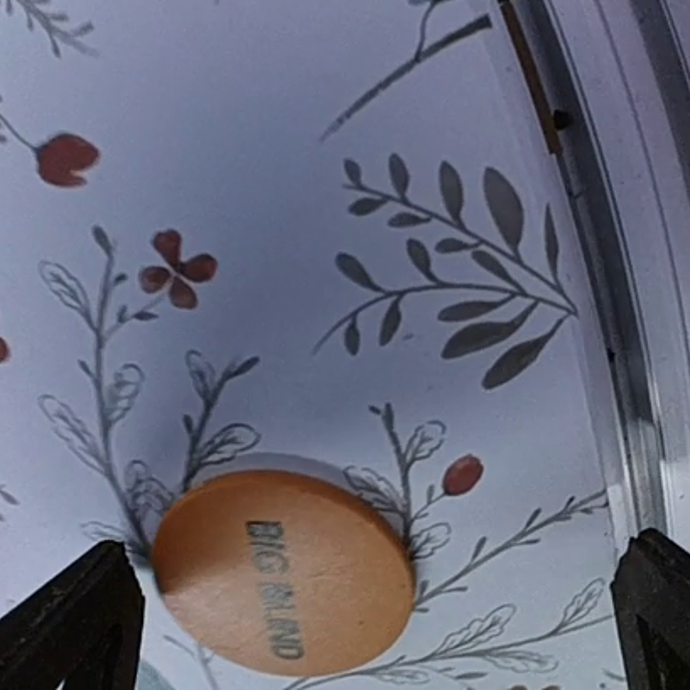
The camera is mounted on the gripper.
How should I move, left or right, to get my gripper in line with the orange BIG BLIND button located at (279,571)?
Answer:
left
